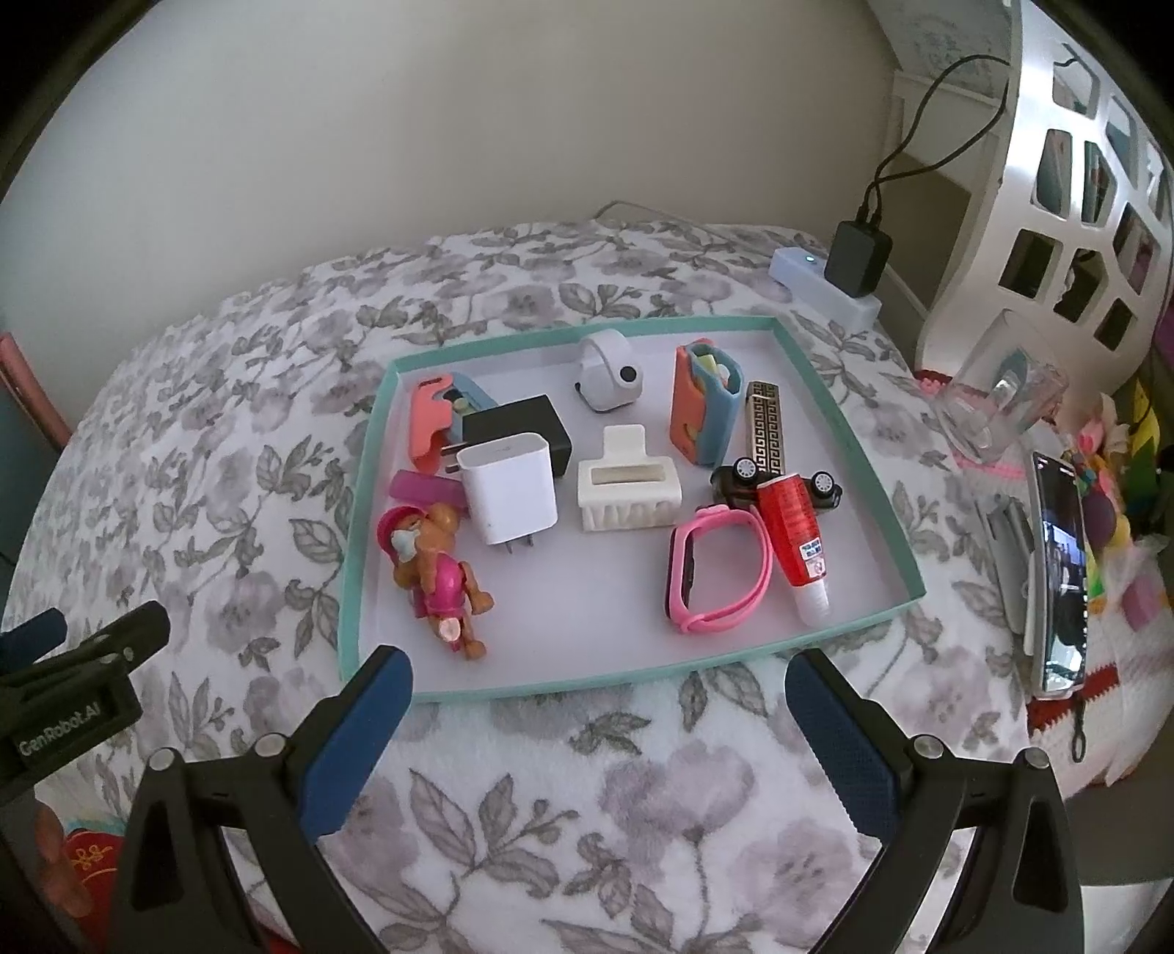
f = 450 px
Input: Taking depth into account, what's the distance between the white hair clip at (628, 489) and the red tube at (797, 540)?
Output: ~8.6 cm
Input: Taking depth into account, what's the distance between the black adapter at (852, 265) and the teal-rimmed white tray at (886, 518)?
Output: ~25.0 cm
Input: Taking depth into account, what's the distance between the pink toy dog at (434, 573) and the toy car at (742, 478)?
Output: ~15.7 cm
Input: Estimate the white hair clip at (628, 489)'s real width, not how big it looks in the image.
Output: Around 5.1 cm, I'd say.
